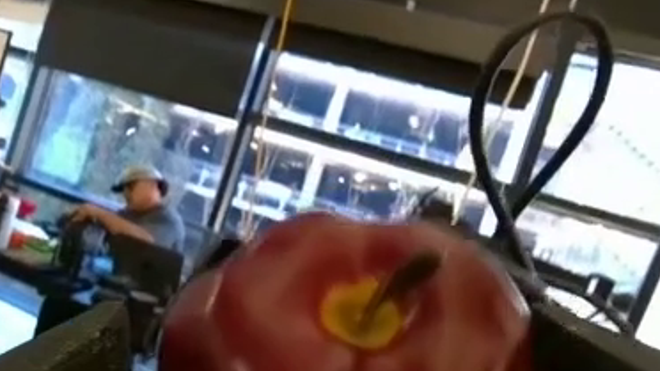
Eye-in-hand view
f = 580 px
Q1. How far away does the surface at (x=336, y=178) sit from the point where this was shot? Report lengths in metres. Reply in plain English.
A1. Relative to the camera, the surface at (x=336, y=178) sits at a depth of 3.51 m.

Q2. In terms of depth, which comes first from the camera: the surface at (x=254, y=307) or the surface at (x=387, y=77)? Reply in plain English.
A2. Between the surface at (x=254, y=307) and the surface at (x=387, y=77), the one that comes first in depth is the surface at (x=254, y=307).

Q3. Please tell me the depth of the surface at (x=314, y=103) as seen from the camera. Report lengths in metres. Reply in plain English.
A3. Seen from the camera, the surface at (x=314, y=103) lies at a depth of 3.55 m.

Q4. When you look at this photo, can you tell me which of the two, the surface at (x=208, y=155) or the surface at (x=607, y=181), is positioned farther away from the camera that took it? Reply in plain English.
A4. Depth comparison of the surface at (x=208, y=155) and the surface at (x=607, y=181): the farther is the surface at (x=208, y=155).

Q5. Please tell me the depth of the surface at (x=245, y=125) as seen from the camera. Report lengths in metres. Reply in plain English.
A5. The surface at (x=245, y=125) sits 3.61 m from the camera.

